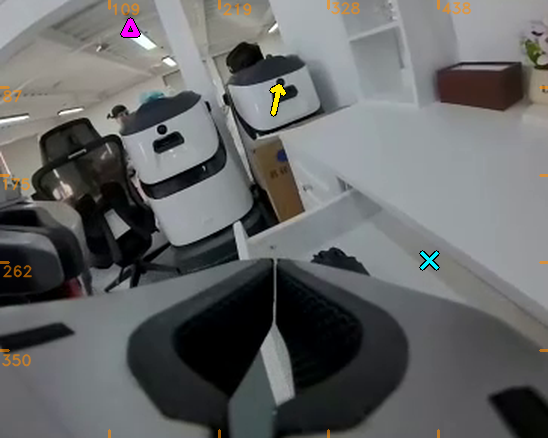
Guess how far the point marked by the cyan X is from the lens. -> 34.8 cm
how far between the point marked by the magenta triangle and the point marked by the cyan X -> 412.3 cm
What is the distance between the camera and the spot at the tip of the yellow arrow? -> 117.6 cm
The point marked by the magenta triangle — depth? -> 223.5 cm
